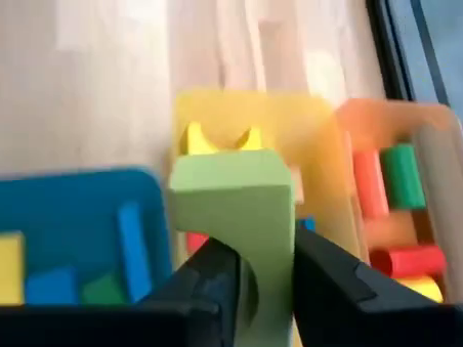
The straight-line distance between the gripper tips and the orange tray at (425,134) is 289mm.
Seen from the wrist camera, the light green block at (230,200) is offset from the fingertips by 9mm left.
The axial distance from the jaws to the yellow tray at (251,114) is 176mm.
In the wrist camera frame, the gripper points at the light green block at (230,200) by going up.
